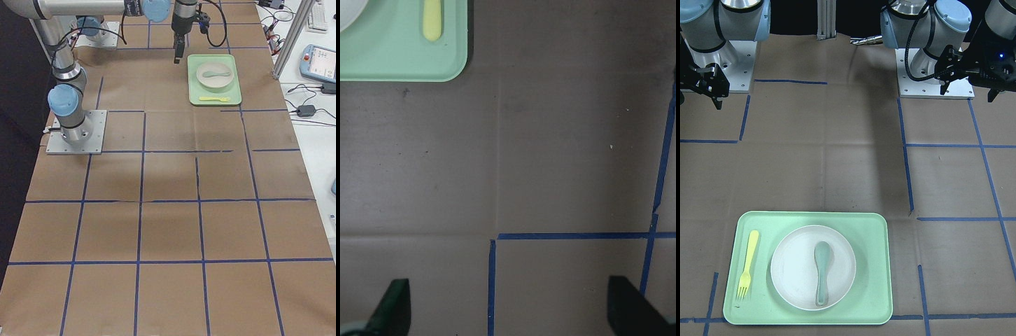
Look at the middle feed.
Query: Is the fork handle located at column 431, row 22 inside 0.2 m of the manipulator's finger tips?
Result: No.
